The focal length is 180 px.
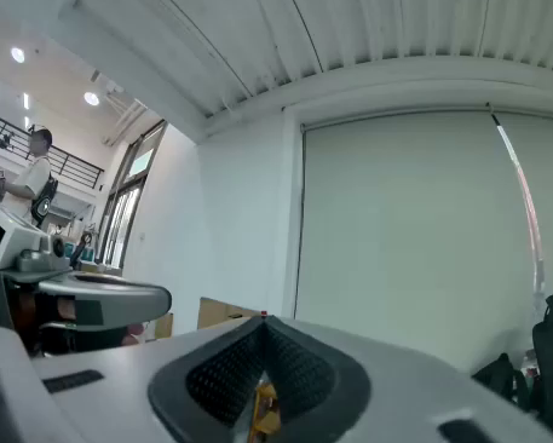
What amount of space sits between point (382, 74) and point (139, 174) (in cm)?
459.6

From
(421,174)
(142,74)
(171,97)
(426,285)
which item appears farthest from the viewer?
(171,97)

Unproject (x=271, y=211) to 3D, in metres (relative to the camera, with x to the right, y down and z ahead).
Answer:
(-0.035, -0.077, 1.351)

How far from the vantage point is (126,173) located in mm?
4256

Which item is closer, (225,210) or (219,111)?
(225,210)

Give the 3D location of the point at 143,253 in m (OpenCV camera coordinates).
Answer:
(-1.669, 0.400, 1.947)

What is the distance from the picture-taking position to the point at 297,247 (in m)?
1.328

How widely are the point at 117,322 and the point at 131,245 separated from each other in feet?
9.387

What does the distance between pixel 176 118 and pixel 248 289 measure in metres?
1.938

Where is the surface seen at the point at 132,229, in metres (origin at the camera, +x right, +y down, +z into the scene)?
(-2.157, 0.109, 2.284)

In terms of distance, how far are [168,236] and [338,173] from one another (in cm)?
180.3

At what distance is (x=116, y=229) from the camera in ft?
11.231

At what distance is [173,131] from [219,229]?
2415 mm

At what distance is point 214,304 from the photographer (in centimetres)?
126.0

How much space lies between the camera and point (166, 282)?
160.3cm

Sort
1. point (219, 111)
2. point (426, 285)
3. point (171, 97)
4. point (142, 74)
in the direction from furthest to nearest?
1. point (219, 111)
2. point (171, 97)
3. point (142, 74)
4. point (426, 285)

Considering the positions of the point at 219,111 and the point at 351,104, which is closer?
the point at 351,104

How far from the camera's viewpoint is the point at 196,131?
193.5 cm

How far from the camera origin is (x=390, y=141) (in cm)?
129.6

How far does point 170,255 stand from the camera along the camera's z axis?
170.0 cm

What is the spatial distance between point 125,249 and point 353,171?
403.2 centimetres

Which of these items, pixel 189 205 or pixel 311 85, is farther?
pixel 189 205

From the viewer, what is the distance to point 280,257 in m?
1.173
